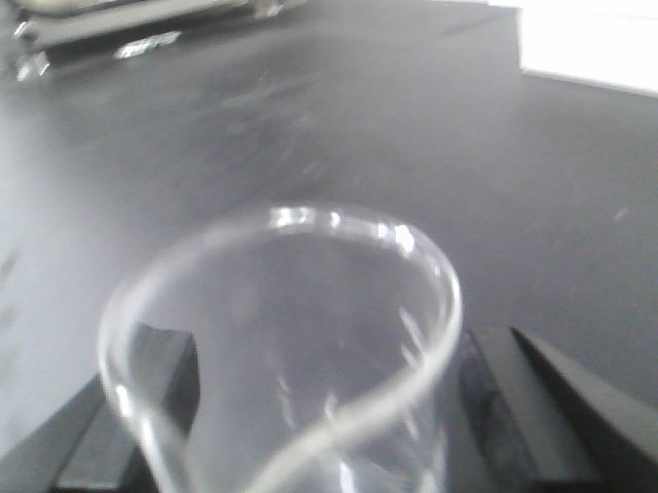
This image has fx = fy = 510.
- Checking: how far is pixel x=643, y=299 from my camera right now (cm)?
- 18.1 centimeters from the camera.
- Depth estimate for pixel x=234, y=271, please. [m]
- It's about 0.226 meters away.
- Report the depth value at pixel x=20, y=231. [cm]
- Looks like 29.6 centimeters.
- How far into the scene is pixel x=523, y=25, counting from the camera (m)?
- Its depth is about 0.366 meters.
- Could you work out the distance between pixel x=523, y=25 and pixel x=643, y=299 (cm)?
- Just about 25.4 centimeters.
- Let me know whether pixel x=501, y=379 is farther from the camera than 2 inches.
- yes
